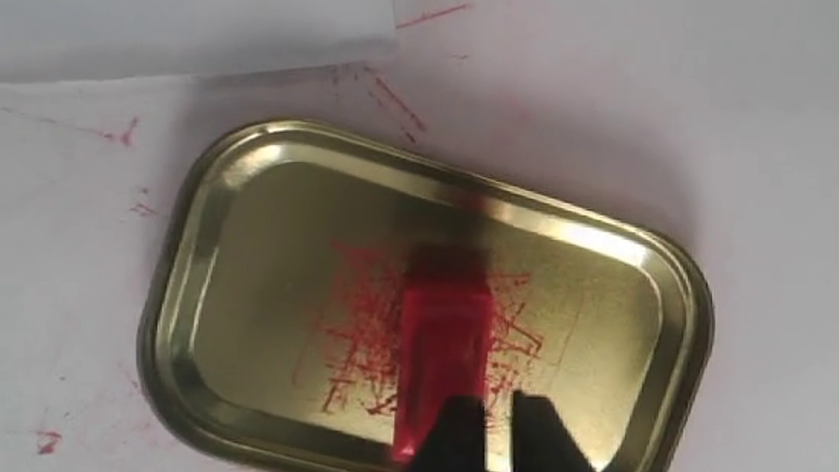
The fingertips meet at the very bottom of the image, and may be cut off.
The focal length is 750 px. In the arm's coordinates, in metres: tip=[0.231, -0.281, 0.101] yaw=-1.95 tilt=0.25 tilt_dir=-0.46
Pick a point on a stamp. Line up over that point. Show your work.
Stamp: at (445, 321)
Where the gripper would land: (488, 364)
Offset right in the picture: about -0.010 m
Offset up in the picture: about 0.010 m
Picture right, in the arm's axes = (cos(yaw), sin(yaw)) = (cos(-1.95), sin(-1.95)) = (-0.370, -0.929)
Picture up, in the arm's axes = (-sin(yaw), cos(yaw)) = (0.929, -0.370)
Move = offset right * picture right + offset up * picture up = -0.010 * (-0.370, -0.929) + 0.010 * (0.929, -0.370) = (0.013, 0.006) m
New position = tip + move = (0.231, -0.281) + (0.013, 0.006) = (0.244, -0.275) m
Length of the move = sqrt(0.013^2 + 0.006^2) = 0.014 m
Lined up before the move (within 0.02 m)? 0.014 < 0.02, so yes
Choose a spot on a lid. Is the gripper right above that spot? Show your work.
Lid: at (173, 301)
Where the gripper would land: (488, 364)
Offset right in the picture: about -0.074 m
Offset up in the picture: about 0.013 m
Picture right, in the arm's axes = (cos(yaw), sin(yaw)) = (cos(-1.95), sin(-1.95)) = (-0.370, -0.929)
Picture up, in the arm's axes = (-sin(yaw), cos(yaw)) = (0.929, -0.370)
Move = offset right * picture right + offset up * picture up = -0.074 * (-0.370, -0.929) + 0.013 * (0.929, -0.370) = (0.039, 0.064) m
New position = tip + move = (0.231, -0.281) + (0.039, 0.064) = (0.270, -0.217) m
Length of the move = sqrt(0.039^2 + 0.064^2) = 0.075 m
Lined up (within 0.02 m)? 0.075 >= 0.02, so no
